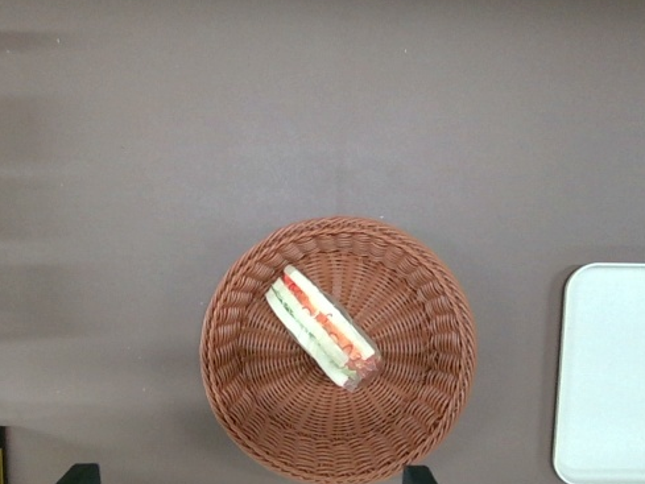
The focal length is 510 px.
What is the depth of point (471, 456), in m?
0.61
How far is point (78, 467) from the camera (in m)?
0.14
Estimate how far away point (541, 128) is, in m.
0.57
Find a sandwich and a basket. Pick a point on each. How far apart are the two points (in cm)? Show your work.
Sandwich: pixel (322, 327), depth ≈ 49.5 cm
Basket: pixel (252, 408), depth ≈ 58.7 cm
Offset in the image plane ≈ 12.1 cm
Depth offset = 58.7 − 49.5 = 9.2 cm
Total distance = √(offset in the image plane² + depth offset²) = √(12.1² + 9.2²) = 15.2 cm
